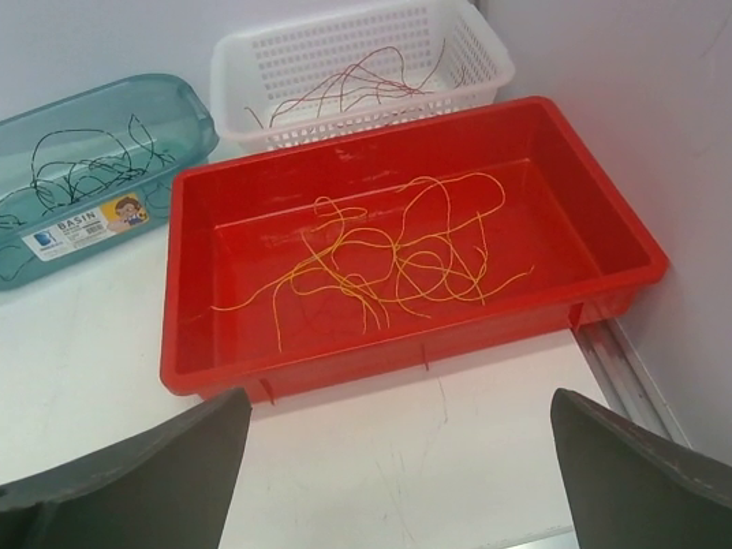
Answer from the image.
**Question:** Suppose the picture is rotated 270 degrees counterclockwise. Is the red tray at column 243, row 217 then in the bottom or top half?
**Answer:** top

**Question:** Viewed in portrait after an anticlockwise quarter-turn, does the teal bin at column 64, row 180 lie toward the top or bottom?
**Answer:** bottom

